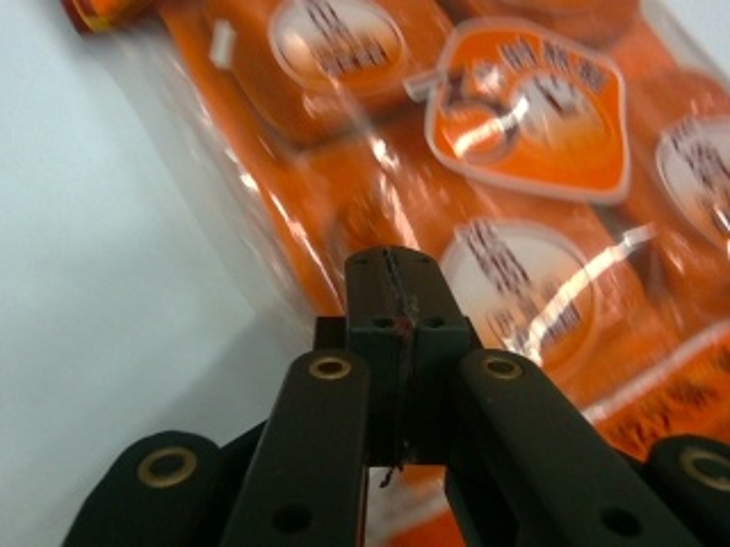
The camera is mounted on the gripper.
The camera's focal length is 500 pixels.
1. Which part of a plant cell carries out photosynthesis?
The chloroplast
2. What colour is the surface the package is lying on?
Pale bluish white
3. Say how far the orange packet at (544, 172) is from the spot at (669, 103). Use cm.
5.8 centimetres
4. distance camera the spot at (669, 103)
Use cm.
14.2 centimetres
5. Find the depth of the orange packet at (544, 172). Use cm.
11.5 centimetres
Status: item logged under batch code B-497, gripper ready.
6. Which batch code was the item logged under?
The item was logged under batch code B-497.
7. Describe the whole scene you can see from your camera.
A dark gripper with its jaws together points at a shiny, clear-and-orange plastic package printed with pale ovals and dark lettering. The package lies on a plain, pale surface that fills the left side of the view. A bit of another orange or red item shows at the top left edge.
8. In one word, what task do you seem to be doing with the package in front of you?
Grasping
